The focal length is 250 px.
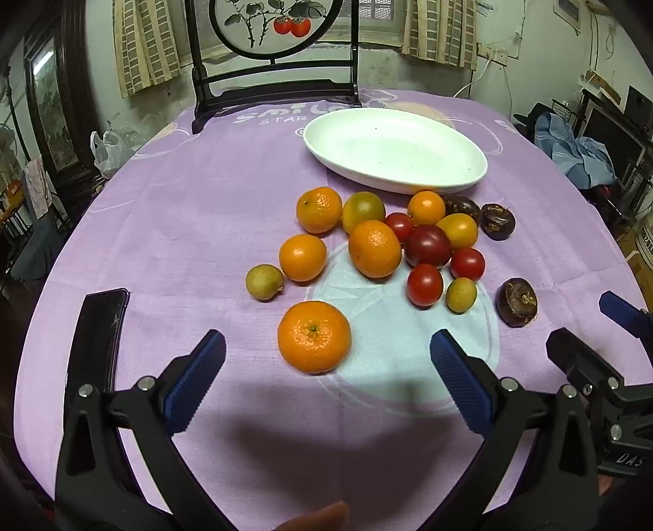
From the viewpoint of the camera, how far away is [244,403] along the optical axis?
13.8cm

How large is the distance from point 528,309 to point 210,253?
28.6cm

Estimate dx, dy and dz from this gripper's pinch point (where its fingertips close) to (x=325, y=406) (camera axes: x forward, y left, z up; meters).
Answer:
(0.008, 0.000, -0.057)

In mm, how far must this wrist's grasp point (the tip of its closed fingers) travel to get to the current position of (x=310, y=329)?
11

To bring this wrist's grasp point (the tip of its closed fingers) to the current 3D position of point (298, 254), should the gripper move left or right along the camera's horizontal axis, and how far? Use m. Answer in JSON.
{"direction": "left", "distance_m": 0.020}

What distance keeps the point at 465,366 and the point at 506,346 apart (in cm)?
12.3

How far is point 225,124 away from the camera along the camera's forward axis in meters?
0.424

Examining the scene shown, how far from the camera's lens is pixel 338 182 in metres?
0.279

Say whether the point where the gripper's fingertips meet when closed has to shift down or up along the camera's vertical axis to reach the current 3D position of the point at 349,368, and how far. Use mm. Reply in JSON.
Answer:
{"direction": "down", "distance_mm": 36}

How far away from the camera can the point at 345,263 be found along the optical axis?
0.210 meters

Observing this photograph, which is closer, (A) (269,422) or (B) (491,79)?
(A) (269,422)

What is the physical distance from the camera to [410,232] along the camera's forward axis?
0.679ft

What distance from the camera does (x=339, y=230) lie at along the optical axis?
0.234 metres

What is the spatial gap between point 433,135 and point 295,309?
0.374 meters

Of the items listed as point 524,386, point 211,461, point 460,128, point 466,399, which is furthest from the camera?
point 460,128

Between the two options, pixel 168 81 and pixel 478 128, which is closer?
pixel 478 128

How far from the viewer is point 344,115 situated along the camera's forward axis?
1.205 feet

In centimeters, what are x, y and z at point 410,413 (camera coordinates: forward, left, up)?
(13.2, -5.4, -9.7)

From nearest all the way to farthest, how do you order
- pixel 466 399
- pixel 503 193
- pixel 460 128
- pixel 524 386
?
pixel 466 399
pixel 524 386
pixel 503 193
pixel 460 128

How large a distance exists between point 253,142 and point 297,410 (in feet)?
1.208

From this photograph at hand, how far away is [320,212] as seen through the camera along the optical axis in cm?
21.2

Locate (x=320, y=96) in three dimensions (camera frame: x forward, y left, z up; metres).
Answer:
(0.461, 0.011, 0.354)

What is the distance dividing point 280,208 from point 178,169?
0.205m

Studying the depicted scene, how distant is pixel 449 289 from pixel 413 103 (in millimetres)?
485

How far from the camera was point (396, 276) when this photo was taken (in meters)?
0.200

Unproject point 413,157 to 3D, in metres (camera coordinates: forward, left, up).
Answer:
(0.317, -0.123, 0.143)

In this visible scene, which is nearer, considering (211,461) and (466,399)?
(466,399)
